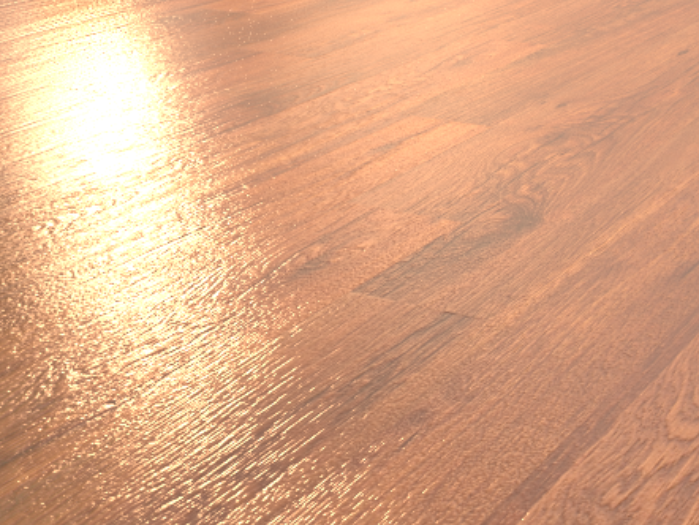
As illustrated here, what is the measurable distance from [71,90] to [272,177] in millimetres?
465

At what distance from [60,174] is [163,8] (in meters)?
0.90

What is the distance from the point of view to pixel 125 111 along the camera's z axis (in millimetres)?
1680

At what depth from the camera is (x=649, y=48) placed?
1.96 meters

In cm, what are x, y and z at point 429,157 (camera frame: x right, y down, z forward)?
(8, -11, 147)

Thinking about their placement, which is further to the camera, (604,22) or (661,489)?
(604,22)

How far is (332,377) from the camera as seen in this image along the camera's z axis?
3.19ft

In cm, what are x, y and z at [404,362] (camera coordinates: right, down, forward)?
(4, 7, 99)

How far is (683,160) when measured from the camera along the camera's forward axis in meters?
1.44

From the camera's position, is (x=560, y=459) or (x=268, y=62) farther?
(x=268, y=62)

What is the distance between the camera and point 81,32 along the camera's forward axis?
2.12 m

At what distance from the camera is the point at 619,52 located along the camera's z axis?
6.33 ft

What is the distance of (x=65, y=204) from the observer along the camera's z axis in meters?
1.35

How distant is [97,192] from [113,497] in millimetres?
606

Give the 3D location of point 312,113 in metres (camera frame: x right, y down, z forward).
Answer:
(-0.04, -0.17, 1.66)

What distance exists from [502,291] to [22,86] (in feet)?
2.97

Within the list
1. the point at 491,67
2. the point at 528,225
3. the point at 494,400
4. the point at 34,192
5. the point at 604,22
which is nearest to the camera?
the point at 494,400

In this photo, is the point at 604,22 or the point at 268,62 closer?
the point at 268,62

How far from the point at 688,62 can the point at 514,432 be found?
1.11m

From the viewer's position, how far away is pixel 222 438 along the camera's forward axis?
0.89 meters

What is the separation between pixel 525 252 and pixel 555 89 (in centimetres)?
59

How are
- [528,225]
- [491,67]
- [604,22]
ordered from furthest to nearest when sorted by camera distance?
[604,22] > [491,67] > [528,225]

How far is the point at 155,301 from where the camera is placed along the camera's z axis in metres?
1.12
